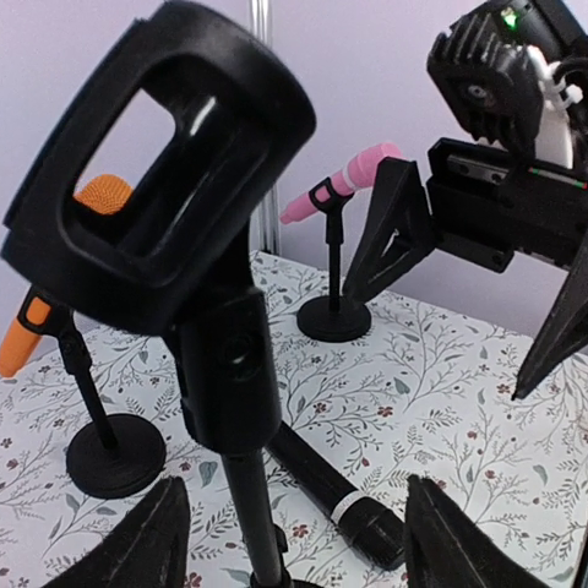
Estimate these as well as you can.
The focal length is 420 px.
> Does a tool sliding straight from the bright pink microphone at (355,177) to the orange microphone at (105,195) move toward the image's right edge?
no
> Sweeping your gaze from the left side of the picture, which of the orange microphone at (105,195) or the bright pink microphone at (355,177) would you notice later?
the bright pink microphone
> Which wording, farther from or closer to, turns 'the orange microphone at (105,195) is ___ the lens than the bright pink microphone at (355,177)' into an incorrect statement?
farther from
